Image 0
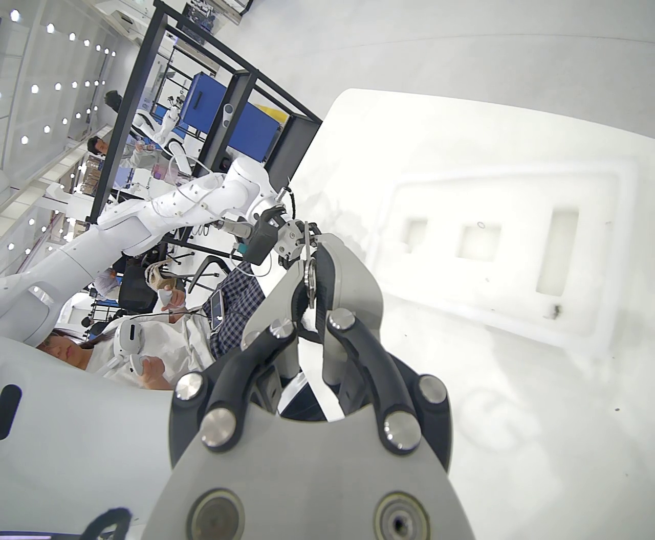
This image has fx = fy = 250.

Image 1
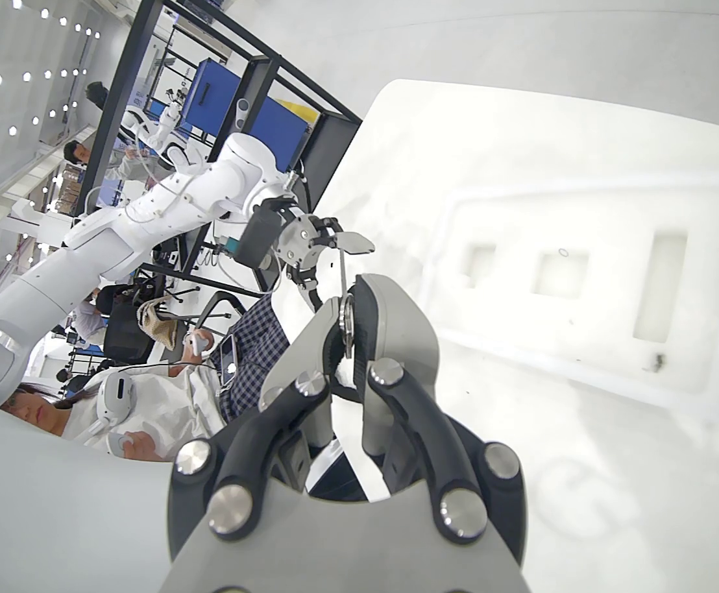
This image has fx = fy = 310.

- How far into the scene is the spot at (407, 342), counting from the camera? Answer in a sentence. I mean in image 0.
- The spot at (407, 342) has a depth from the camera of 37.7 centimeters.
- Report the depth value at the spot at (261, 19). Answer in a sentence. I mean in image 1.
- In camera coordinates, the spot at (261, 19) has a depth of 386.3 centimeters.
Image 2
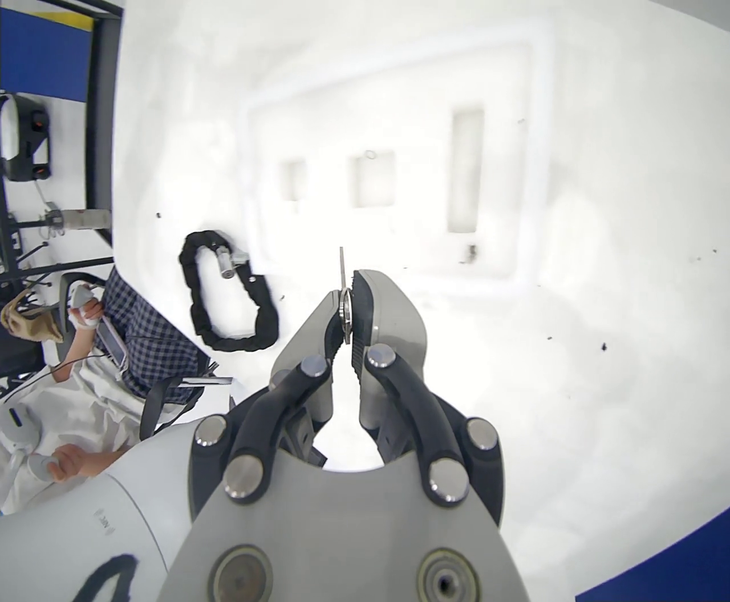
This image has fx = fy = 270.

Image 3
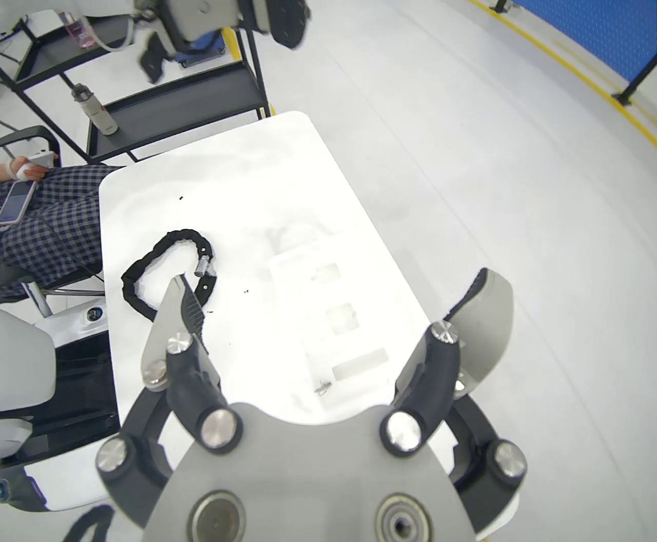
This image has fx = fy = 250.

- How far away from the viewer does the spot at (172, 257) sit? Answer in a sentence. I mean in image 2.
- The camera sees the spot at (172, 257) at a depth of 49.2 centimeters.
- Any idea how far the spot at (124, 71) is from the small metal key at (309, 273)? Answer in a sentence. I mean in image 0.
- A straight line from the spot at (124, 71) to the small metal key at (309, 273) would be 692.5 centimeters long.
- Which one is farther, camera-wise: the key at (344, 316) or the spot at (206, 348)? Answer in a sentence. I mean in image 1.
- Of the two, the key at (344, 316) and the spot at (206, 348), the farther is the spot at (206, 348).
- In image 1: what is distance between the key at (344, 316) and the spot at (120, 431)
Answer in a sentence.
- distance from the key at (344, 316) to the spot at (120, 431) is roughly 96.8 centimeters
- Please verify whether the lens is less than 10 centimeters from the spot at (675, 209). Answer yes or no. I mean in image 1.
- no
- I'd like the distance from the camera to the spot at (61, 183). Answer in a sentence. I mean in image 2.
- The picture puts the spot at (61, 183) at a depth of 218.5 centimeters.
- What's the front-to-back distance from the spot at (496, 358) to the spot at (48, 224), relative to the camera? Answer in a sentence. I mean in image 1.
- The spot at (48, 224) sits deeper in the scene than the spot at (496, 358), by 409.4 centimeters.
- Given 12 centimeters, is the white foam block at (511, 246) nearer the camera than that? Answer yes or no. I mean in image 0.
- no
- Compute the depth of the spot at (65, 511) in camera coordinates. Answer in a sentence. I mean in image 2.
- Looking through the camera, the spot at (65, 511) is about 32.5 centimeters away.
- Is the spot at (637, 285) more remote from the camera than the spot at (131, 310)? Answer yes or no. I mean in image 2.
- no
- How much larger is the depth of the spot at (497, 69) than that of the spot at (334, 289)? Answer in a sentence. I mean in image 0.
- Along the optical axis, the spot at (497, 69) is offset behind the spot at (334, 289) by 84.8 centimeters.
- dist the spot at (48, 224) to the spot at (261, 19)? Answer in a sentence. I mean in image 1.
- The actual distance between the spot at (48, 224) and the spot at (261, 19) is close to 436.7 centimeters.
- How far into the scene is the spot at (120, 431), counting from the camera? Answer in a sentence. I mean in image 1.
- The estimated depth of the spot at (120, 431) from the camera is 77.1 centimeters.
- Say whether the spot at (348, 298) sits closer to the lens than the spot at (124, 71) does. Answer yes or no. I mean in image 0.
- yes
